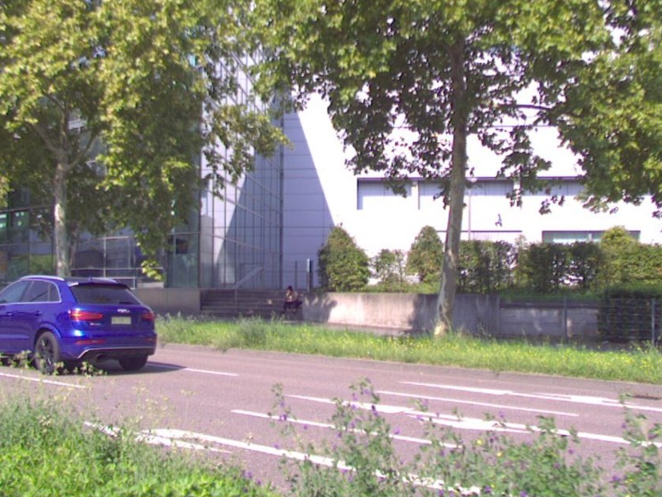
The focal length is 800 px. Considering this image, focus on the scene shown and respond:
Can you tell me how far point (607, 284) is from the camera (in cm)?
2692

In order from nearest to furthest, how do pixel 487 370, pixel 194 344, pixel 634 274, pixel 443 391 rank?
pixel 443 391 < pixel 194 344 < pixel 487 370 < pixel 634 274

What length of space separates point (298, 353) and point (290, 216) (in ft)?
140

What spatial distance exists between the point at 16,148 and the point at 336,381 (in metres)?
17.3

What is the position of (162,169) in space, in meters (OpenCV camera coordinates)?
(-4.63, -2.11, 21.93)

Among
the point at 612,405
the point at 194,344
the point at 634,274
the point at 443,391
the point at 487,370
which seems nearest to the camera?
the point at 612,405

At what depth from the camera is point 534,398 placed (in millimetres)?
10977

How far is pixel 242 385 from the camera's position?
12.0 m

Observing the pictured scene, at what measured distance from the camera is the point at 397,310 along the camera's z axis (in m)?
28.2

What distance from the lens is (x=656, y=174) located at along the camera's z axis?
53.6ft

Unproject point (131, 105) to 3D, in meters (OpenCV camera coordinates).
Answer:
(-5.22, -3.64, 20.89)

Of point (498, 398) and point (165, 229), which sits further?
point (165, 229)

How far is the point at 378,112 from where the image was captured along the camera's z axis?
2046 cm

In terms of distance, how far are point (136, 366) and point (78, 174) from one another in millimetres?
19596

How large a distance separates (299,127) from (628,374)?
48927 millimetres

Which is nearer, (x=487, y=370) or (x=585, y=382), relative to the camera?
(x=585, y=382)

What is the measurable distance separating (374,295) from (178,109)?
30.8 ft

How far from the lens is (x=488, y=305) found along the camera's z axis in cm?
2588

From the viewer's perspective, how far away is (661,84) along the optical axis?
1615cm

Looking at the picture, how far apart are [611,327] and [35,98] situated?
56.8 ft

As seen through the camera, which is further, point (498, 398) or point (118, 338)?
point (118, 338)

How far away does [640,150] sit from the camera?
600 inches

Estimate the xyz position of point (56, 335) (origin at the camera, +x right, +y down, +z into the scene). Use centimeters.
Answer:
(-429, 133, 1242)
